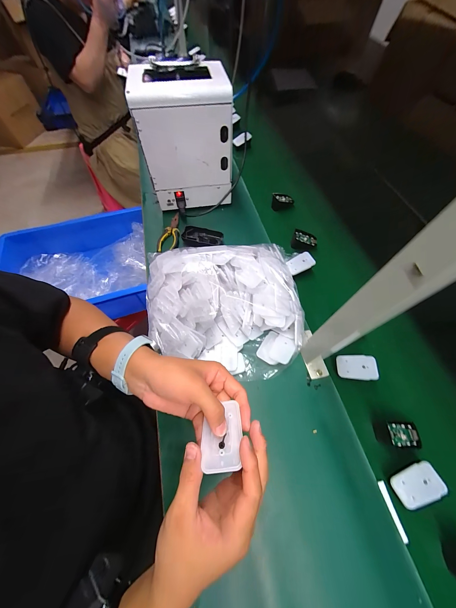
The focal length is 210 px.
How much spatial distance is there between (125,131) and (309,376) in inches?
59.17

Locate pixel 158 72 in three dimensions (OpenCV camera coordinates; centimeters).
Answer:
(-16.3, -54.5, 50.6)

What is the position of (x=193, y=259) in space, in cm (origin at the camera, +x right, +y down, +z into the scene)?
(-7.8, -10.0, 48.1)

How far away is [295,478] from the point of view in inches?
14.49

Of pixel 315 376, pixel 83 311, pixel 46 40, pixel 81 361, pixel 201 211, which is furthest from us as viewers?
pixel 46 40

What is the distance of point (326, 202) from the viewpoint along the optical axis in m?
1.863

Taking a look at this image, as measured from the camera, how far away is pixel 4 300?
0.242 metres

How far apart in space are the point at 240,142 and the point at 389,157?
3.915 feet

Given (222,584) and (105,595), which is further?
(222,584)

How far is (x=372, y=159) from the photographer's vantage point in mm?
1434

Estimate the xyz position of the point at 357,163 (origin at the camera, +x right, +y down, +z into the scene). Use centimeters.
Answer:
(92.1, -99.9, 152.8)

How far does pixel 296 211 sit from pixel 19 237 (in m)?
1.967

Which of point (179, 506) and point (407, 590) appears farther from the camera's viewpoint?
point (407, 590)

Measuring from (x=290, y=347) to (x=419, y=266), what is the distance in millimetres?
280

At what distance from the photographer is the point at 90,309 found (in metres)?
0.368

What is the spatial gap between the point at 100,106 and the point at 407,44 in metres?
1.497

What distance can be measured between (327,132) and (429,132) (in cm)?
53.8

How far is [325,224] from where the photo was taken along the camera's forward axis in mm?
1950

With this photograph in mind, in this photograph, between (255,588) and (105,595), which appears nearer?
(105,595)

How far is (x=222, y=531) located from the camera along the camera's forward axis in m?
0.191

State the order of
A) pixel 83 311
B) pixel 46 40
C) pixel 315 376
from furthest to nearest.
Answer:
pixel 46 40 > pixel 315 376 > pixel 83 311

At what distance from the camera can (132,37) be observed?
5.172ft

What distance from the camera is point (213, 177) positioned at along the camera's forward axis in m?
0.591
